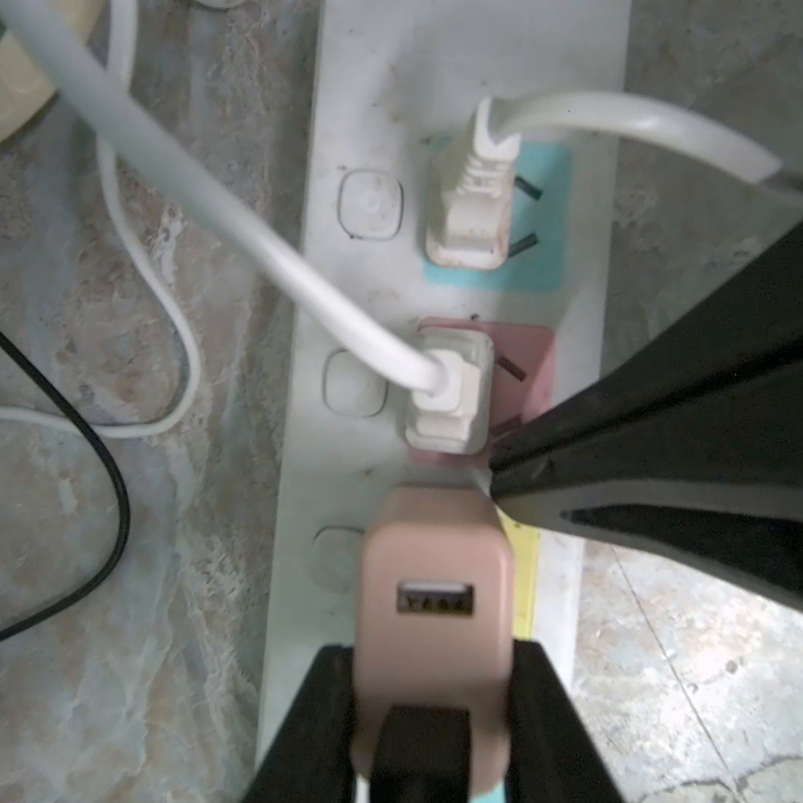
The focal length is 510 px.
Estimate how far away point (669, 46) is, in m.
0.148
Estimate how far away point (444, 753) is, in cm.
7.0
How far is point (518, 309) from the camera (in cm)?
12.3
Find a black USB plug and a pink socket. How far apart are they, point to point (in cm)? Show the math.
Black USB plug: at (420, 766), depth ≈ 6.8 cm
Pink socket: at (530, 355), depth ≈ 12.3 cm
Difference in the image plane ≈ 5.9 cm
Depth difference = 12.3 - 6.8 = 5.5 cm
Straight-line distance = √(difference in the image plane² + depth difference²) = √(5.9² + 5.5²) = 8.1 cm
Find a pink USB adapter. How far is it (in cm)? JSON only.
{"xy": [438, 567], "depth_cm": 8.2}
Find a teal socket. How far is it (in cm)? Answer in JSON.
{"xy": [537, 259], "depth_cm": 12.3}
